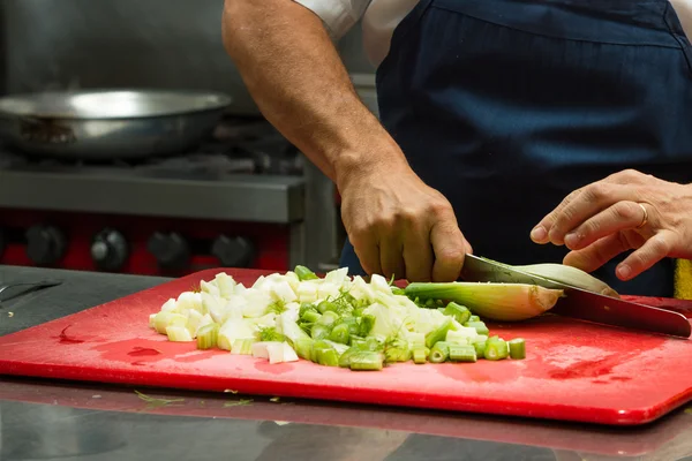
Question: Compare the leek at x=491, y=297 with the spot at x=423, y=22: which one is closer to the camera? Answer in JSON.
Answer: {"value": "leek at x=491, y=297"}

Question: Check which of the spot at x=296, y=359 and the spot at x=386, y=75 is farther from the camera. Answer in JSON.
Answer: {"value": "spot at x=386, y=75"}

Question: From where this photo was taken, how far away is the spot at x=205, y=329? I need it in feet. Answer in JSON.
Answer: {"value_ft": 5.6}

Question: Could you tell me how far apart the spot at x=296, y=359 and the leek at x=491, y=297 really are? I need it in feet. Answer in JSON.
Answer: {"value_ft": 0.8}

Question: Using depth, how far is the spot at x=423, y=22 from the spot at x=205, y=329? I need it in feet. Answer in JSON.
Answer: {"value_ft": 1.9}

